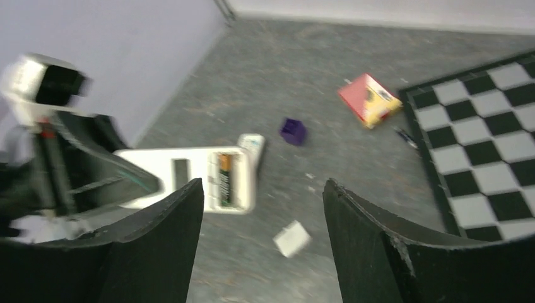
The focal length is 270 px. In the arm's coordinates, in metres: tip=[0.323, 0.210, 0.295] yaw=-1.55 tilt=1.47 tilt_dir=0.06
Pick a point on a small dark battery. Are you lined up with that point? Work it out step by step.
Small dark battery: pixel (225, 158)
Going straight down, the gripper lands at: (354, 269)
Error right in the picture ≈ -0.050 m
Error up in the picture ≈ 0.048 m
Picture right, in the arm's axes = (cos(yaw), sin(yaw)) = (cos(-1.55), sin(-1.55)) = (0.021, -1.000)
Picture up, in the arm's axes = (-sin(yaw), cos(yaw)) = (1.000, 0.021)
Move = error right * picture right + error up * picture up = -0.050 * (0.021, -1.000) + 0.048 * (1.000, 0.021) = (0.047, 0.051) m
Target = tip + move = (0.323, 0.210) + (0.047, 0.051) = (0.370, 0.261) m
Distance to move = sqrt(0.047^2 + 0.051^2) = 0.069 m
Lined up (within 0.02 m)? 0.069 >= 0.02, so no
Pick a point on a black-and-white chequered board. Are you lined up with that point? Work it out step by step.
Black-and-white chequered board: pixel (470, 108)
Going straight down, the gripper lands at: (354, 269)
Error right in the picture ≈ 0.199 m
Error up in the picture ≈ 0.189 m
Picture right, in the arm's axes = (cos(yaw), sin(yaw)) = (cos(-1.55), sin(-1.55)) = (0.021, -1.000)
Picture up, in the arm's axes = (-sin(yaw), cos(yaw)) = (1.000, 0.021)
Move = error right * picture right + error up * picture up = 0.199 * (0.021, -1.000) + 0.189 * (1.000, 0.021) = (0.193, -0.195) m
Target = tip + move = (0.323, 0.210) + (0.193, -0.195) = (0.516, 0.015) m
Distance to move = sqrt(0.193^2 + (-0.195)^2) = 0.274 m
Lined up (within 0.02 m)? 0.274 >= 0.02, so no
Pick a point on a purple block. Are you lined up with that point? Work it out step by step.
Purple block: pixel (292, 132)
Going straight down, the gripper lands at: (354, 269)
Error right in the picture ≈ -0.060 m
Error up in the picture ≈ 0.222 m
Picture right, in the arm's axes = (cos(yaw), sin(yaw)) = (cos(-1.55), sin(-1.55)) = (0.021, -1.000)
Picture up, in the arm's axes = (-sin(yaw), cos(yaw)) = (1.000, 0.021)
Move = error right * picture right + error up * picture up = -0.060 * (0.021, -1.000) + 0.222 * (1.000, 0.021) = (0.221, 0.065) m
Target = tip + move = (0.323, 0.210) + (0.221, 0.065) = (0.544, 0.275) m
Distance to move = sqrt(0.221^2 + 0.065^2) = 0.230 m
Lined up (within 0.02 m)? 0.230 >= 0.02, so no
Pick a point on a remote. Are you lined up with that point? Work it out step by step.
Remote: pixel (251, 141)
Going straight down, the gripper lands at: (354, 269)
Error right in the picture ≈ -0.148 m
Error up in the picture ≈ 0.237 m
Picture right, in the arm's axes = (cos(yaw), sin(yaw)) = (cos(-1.55), sin(-1.55)) = (0.021, -1.000)
Picture up, in the arm's axes = (-sin(yaw), cos(yaw)) = (1.000, 0.021)
Move = error right * picture right + error up * picture up = -0.148 * (0.021, -1.000) + 0.237 * (1.000, 0.021) = (0.234, 0.153) m
Target = tip + move = (0.323, 0.210) + (0.234, 0.153) = (0.557, 0.363) m
Distance to move = sqrt(0.234^2 + 0.153^2) = 0.280 m
Lined up (within 0.02 m)? 0.280 >= 0.02, so no
